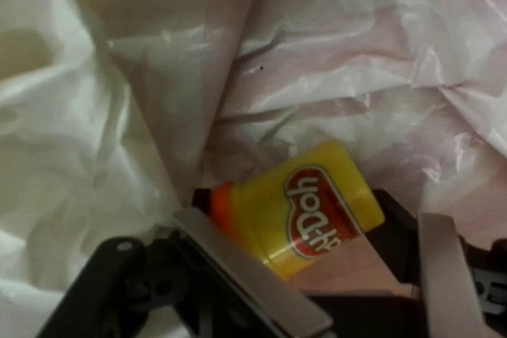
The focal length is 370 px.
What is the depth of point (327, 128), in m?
0.159
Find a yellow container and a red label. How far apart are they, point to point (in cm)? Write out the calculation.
Yellow container: pixel (293, 211), depth ≈ 13.8 cm
Red label: pixel (323, 228), depth ≈ 13.6 cm
Gap in the image plane ≈ 1.2 cm
Depth gap = 13.8 - 13.6 = 0.2 cm
Straight-line distance = √(gap in the image plane² + depth gap²) = √(1.2² + 0.2²) = 1.2 cm
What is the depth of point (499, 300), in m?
0.114
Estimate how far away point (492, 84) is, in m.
0.132
